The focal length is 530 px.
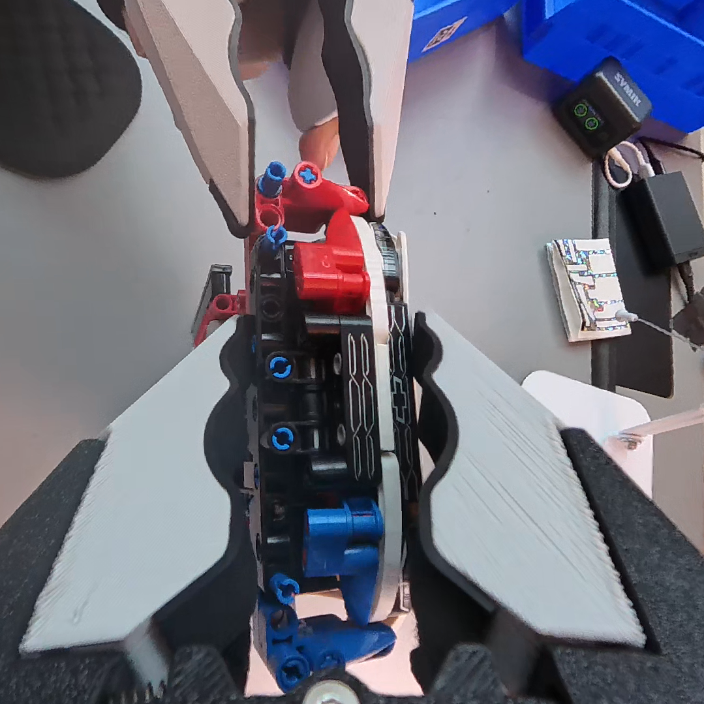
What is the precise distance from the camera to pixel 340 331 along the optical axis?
0.394 feet

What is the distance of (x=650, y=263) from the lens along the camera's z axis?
1.951ft

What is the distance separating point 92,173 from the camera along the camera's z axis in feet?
1.209

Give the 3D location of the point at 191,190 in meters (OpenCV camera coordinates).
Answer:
(-0.122, -0.119, 0.395)

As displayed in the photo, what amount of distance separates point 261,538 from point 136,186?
336 mm

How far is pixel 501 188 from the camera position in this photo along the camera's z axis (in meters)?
0.528

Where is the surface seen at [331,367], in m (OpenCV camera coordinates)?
(-0.006, 0.004, 0.127)

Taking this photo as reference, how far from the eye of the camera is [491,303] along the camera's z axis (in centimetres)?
49.2

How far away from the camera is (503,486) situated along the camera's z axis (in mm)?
83

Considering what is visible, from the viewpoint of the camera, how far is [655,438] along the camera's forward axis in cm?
54.3

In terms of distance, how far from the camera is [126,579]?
0.066 meters
